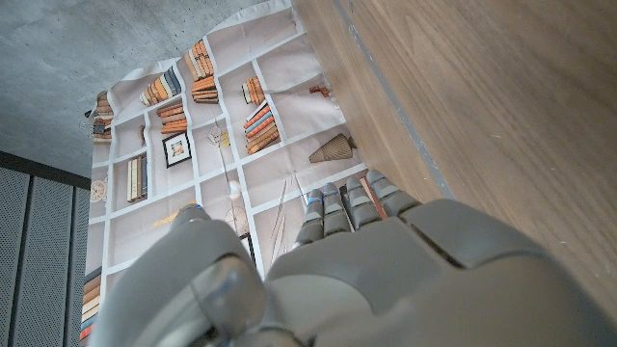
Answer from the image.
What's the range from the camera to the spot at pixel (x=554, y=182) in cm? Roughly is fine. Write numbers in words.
Fifteen centimetres.
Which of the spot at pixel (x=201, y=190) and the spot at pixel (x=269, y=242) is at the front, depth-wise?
The spot at pixel (x=269, y=242).
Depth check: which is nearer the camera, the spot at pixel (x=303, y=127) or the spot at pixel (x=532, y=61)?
The spot at pixel (x=532, y=61).
